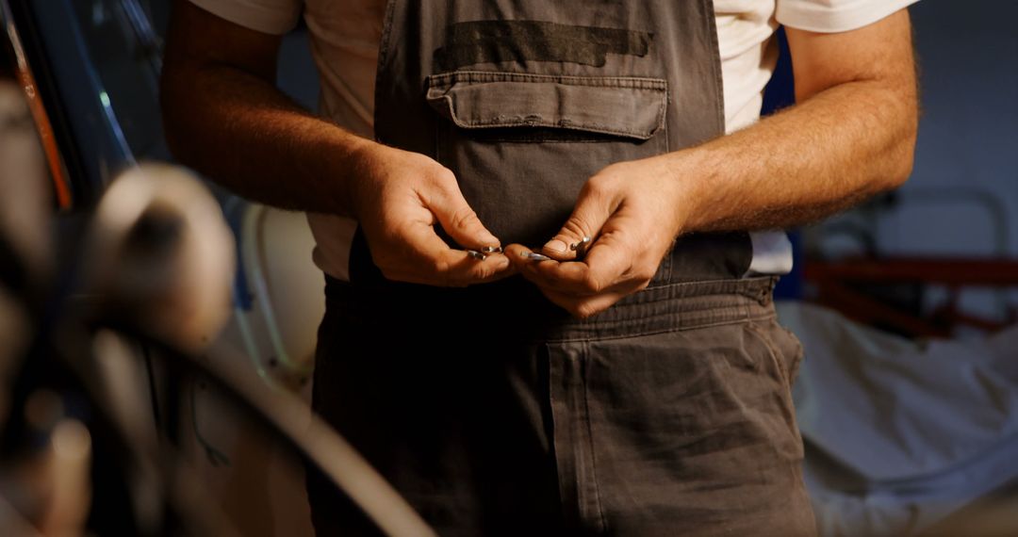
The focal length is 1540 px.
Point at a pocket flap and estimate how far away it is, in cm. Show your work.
Pixel: (550, 102)
Edges: (429, 96), (664, 107)
Apparent size = √((664 - 429)² + (107 - 96)²) = 235 px
Physical size ≈ 16.9 cm
Distance from the camera = focal length × physical size / apparent size = 1540 × 16.9 / 235 = 110.7 cm
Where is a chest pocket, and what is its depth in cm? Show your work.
Pixel: (539, 140)
Edges: (435, 158), (664, 116)
Apparent size = √((664 - 435)² + (158 - 116)²) = 233 px
Physical size ≈ 16.6 cm
Distance from the camera = focal length × physical size / apparent size = 1540 × 16.6 / 233 = 109.7 cm
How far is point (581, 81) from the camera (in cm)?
110.6
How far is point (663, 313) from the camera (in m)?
1.119
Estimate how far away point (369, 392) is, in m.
1.158
